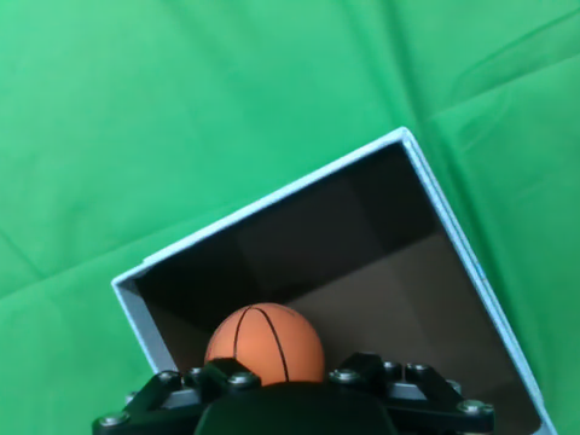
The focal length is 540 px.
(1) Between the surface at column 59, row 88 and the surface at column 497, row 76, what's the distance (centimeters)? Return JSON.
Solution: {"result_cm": 24.5}
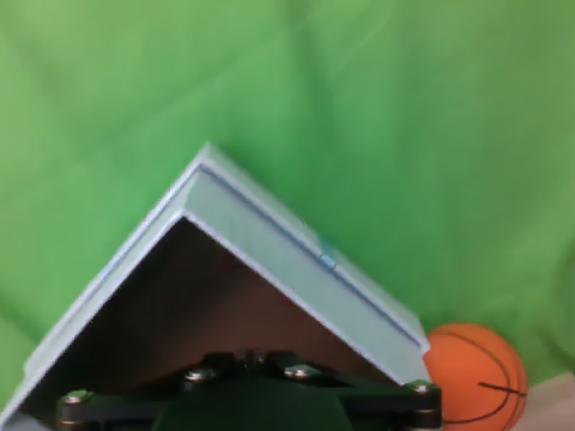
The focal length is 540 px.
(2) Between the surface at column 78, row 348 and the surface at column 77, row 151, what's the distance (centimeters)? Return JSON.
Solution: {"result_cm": 11.3}
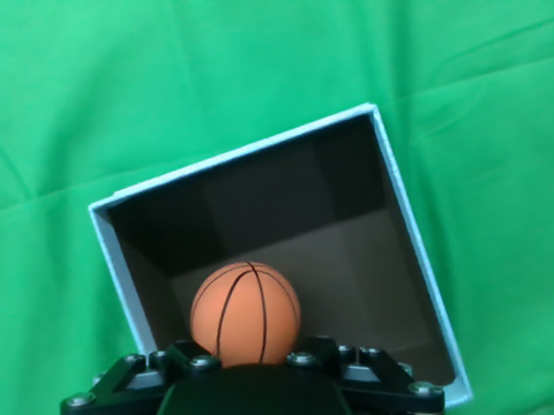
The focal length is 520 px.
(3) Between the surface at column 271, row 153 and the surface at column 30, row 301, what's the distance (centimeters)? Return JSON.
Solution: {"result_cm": 18.3}
